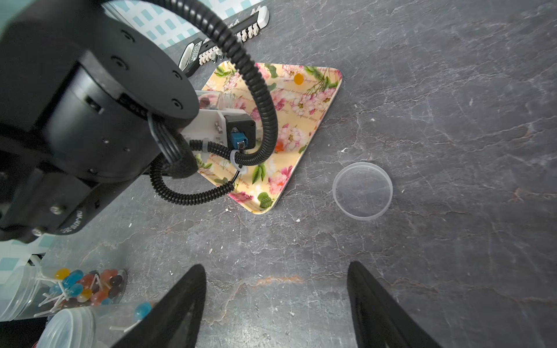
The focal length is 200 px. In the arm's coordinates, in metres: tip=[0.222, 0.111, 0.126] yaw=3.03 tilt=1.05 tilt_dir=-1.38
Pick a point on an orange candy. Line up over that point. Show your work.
Orange candy: at (298, 79)
Going straight down, the gripper lands at: (332, 283)
Offset right in the picture ≈ -0.013 m
Offset up in the picture ≈ 0.266 m
Picture right, in the arm's axes = (cos(yaw), sin(yaw)) = (cos(3.03), sin(3.03)) = (-0.994, 0.111)
Picture up, in the arm's axes = (-sin(yaw), cos(yaw)) = (-0.111, -0.994)
Move = offset right · picture right + offset up · picture up = -0.013 · (-0.994, 0.111) + 0.266 · (-0.111, -0.994) = (-0.017, -0.266) m
Goal = tip + move = (0.222, 0.111) + (-0.017, -0.266) = (0.205, -0.155) m
Distance to move = √((-0.017)² + (-0.266)²) = 0.267 m
Lined up already (within 0.02 m)? 0.267 ≥ 0.02, so no
